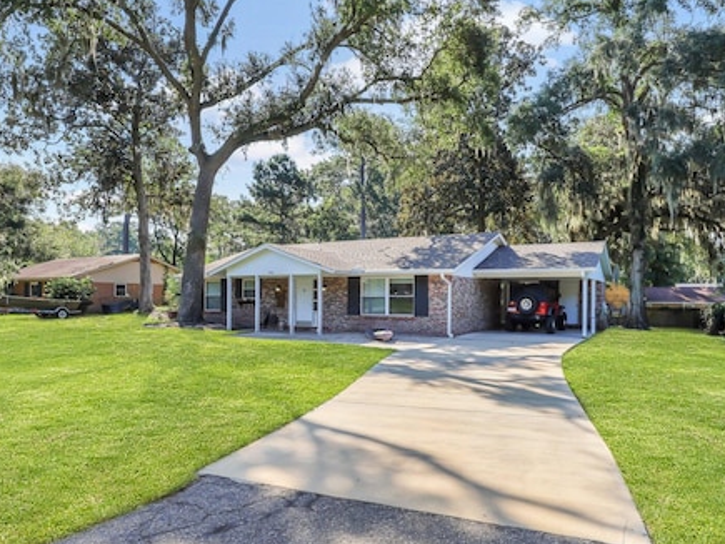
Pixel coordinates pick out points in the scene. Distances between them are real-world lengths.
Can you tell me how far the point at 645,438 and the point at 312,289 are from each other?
1308cm

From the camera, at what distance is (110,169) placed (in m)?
25.3

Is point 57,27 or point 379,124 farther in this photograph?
point 379,124

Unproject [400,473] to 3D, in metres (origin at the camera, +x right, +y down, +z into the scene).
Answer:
(0.32, 1.69, 4.26)

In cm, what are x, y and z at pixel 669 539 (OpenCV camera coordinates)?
(185, 162, 303)

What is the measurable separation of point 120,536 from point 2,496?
1165 millimetres

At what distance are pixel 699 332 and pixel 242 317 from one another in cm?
1701

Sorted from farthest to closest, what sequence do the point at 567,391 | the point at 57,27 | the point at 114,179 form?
the point at 114,179, the point at 57,27, the point at 567,391

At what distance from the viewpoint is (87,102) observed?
876 inches

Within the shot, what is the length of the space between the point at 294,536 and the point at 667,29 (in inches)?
806

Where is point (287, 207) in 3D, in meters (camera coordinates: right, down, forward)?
(-5.47, -4.62, 38.12)

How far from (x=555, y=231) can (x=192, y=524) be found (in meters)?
20.2

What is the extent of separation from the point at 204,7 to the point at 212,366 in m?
13.4

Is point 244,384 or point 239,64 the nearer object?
point 244,384

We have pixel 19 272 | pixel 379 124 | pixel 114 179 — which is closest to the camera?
pixel 379 124

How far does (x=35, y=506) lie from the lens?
3.46 meters

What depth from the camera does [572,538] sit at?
10.3ft

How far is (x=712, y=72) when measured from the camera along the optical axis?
1662cm

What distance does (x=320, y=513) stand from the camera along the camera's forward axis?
3505 millimetres

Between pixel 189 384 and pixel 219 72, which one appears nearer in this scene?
pixel 189 384

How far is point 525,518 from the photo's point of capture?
340 centimetres

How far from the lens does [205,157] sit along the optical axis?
704 inches

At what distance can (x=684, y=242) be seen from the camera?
22.5 metres
